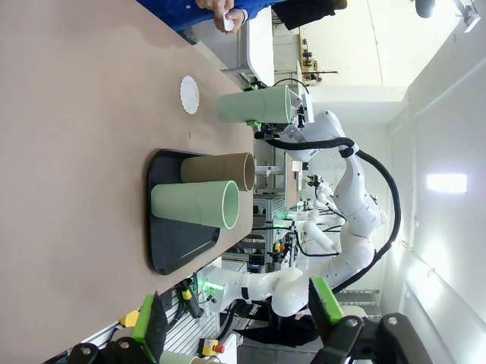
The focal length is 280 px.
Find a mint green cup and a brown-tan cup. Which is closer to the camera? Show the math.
Mint green cup: at (209, 204), depth ≈ 43.5 cm
Brown-tan cup: at (228, 167), depth ≈ 56.0 cm
Depths: 43.5 < 56.0
Closer: mint green cup
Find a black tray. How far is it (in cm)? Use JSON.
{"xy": [176, 242], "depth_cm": 60.6}
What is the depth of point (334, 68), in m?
3.82
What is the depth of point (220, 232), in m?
0.87
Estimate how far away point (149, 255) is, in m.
0.52
